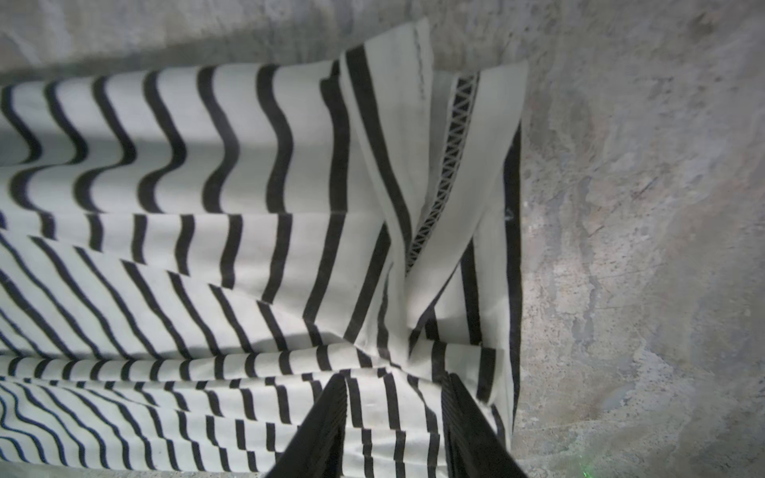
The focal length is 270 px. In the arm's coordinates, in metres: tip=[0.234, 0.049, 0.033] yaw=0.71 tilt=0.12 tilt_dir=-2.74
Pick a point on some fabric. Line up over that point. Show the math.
Fabric: at (259, 226)
Spot straight below the gripper: (392, 360)
Offset right in the image ≈ -0.054 m
Offset up in the image ≈ 0.045 m
Image right, in the arm's axes = (cos(yaw), sin(yaw)) = (cos(0.71), sin(0.71)) = (0.758, 0.652)
Image up, in the arm's axes = (-sin(yaw), cos(yaw)) = (-0.652, 0.758)
Move = offset right × image right + offset up × image up = -0.054 × (0.758, 0.652) + 0.045 × (-0.652, 0.758) = (-0.070, -0.001) m
New position = tip + move = (0.234, 0.049) + (-0.070, -0.001) = (0.164, 0.048) m
Distance to move = √((-0.070)² + (-0.001)²) = 0.070 m
Lined up before moving (within 0.02 m)? 0.070 ≥ 0.02, so no
